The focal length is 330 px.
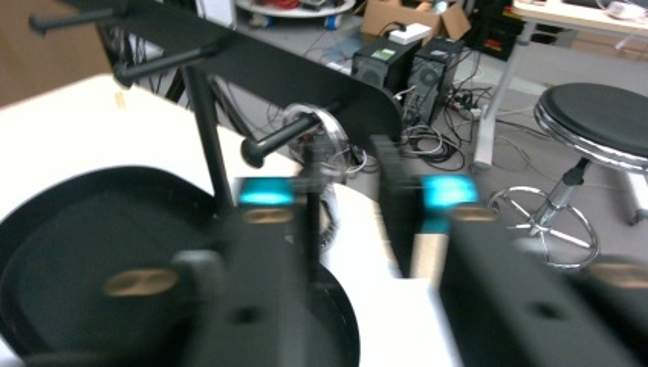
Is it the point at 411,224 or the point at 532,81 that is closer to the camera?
the point at 411,224

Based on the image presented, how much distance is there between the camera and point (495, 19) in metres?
2.05

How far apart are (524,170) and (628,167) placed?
0.82 meters

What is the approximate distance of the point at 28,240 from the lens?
26.9 cm

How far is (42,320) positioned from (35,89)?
4.316ft

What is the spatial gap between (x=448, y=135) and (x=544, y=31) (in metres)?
0.83

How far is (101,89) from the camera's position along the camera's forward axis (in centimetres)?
48.6

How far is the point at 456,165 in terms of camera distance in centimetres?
139.3

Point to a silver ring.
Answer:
(329, 130)

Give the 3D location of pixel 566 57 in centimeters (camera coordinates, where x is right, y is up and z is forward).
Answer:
(124.3, 64.9, 167.8)

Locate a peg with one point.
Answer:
[278, 138]

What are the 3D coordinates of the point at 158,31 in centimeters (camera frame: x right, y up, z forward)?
(-8.2, 7.7, 16.5)

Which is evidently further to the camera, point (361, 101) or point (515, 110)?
point (515, 110)

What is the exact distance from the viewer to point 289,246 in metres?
0.07

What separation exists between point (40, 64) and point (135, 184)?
1.20 metres

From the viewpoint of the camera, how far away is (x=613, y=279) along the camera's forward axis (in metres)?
0.06

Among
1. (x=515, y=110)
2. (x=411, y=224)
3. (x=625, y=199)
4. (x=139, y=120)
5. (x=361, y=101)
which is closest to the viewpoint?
(x=411, y=224)

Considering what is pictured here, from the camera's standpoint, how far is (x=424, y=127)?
1.54 meters

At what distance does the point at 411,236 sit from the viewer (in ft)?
0.29
